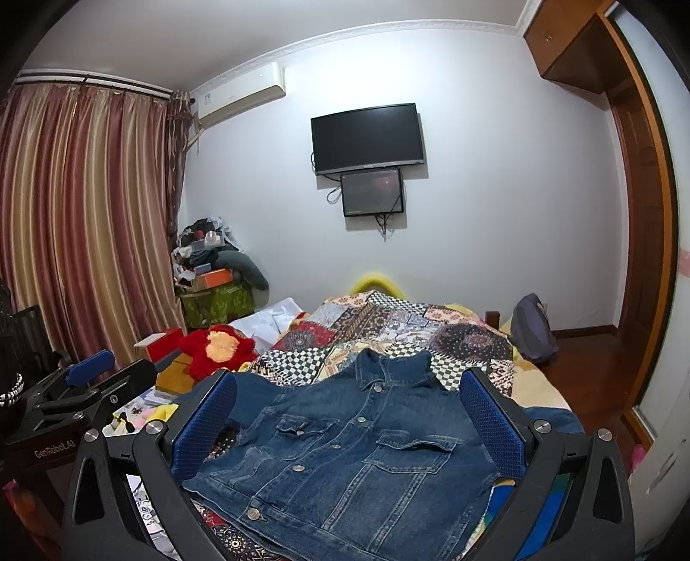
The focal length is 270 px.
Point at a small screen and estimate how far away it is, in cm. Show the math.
Position in the image: (372, 192)
Opposite edges: (341, 195), (402, 190)
Size in pixels = sqrt((402 - 341)^2 + (195 - 190)^2) = 61 px
Actual size: about 40.3 cm
Depth = focal length * actual size / size in pixels = 270 * 40.3 / 61 = 178.4 cm
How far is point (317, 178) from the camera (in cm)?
179.4
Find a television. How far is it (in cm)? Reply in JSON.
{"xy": [368, 138], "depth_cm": 156.9}
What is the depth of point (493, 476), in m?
0.255
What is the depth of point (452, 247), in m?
1.690
